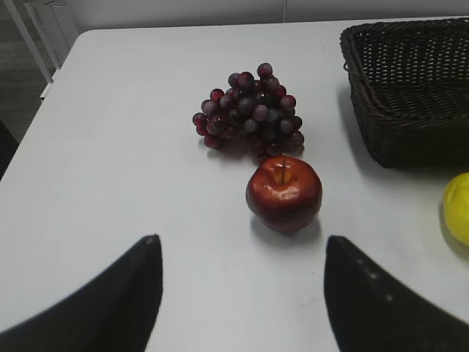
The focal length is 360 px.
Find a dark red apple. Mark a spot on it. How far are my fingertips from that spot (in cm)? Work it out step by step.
Where the fingertips would meet: at (243, 262), depth: about 12.0 cm
Dark red apple: at (283, 193), depth: about 33.7 cm
Ahead = object depth - fingertip depth = 33.7 - 12.0 = 21.7 cm
Right of the fingertips: about 4.2 cm
Down from the fingertips: about -0.6 cm
Distance = sqrt(ahead^2 + right^2 + down^2) = sqrt(21.7^2 + 4.2^2 + (-0.6)^2) = 22.1 cm
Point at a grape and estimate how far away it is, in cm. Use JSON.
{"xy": [250, 113], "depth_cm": 43.4}
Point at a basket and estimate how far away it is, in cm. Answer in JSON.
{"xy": [410, 96], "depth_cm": 50.7}
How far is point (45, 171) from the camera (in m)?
0.456
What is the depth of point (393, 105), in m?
0.493
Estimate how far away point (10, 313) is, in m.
0.341
